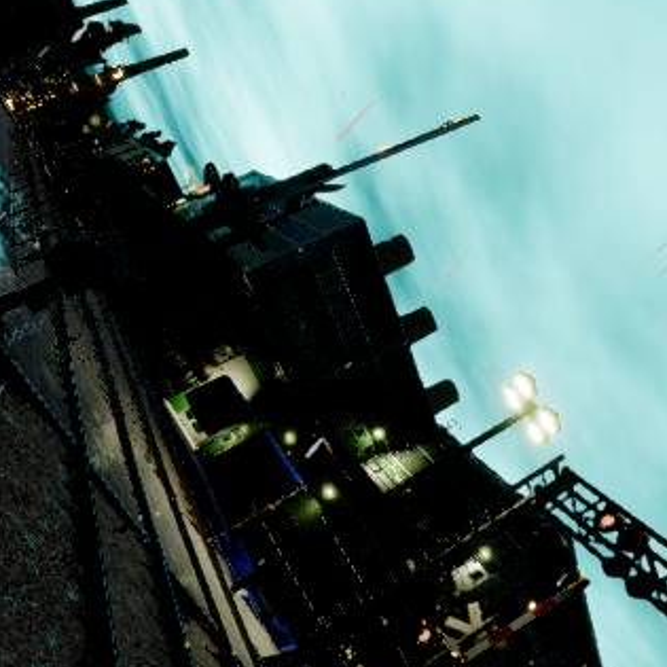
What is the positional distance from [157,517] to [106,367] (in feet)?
20.2

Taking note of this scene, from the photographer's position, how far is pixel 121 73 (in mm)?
62775

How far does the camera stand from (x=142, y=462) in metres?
16.1

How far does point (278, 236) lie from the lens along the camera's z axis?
4639 cm

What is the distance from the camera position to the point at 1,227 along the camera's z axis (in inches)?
705

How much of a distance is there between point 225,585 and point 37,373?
25.0ft

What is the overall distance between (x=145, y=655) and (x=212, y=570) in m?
8.68

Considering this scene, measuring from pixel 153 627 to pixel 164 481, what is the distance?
8210 millimetres

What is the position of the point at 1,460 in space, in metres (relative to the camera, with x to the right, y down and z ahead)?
(-3.43, 1.43, 7.96)

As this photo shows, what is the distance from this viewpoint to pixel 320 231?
145ft

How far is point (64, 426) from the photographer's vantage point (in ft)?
34.5

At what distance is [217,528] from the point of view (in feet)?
70.8

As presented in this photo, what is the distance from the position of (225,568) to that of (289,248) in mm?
25064

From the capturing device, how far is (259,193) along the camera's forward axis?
35.5 ft

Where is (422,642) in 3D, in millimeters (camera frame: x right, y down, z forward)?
(2158, 7525, 15567)

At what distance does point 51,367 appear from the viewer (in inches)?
492

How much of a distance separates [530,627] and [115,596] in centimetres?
3481

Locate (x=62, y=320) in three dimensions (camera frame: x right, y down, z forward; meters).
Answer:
(-5.51, -0.12, 15.93)
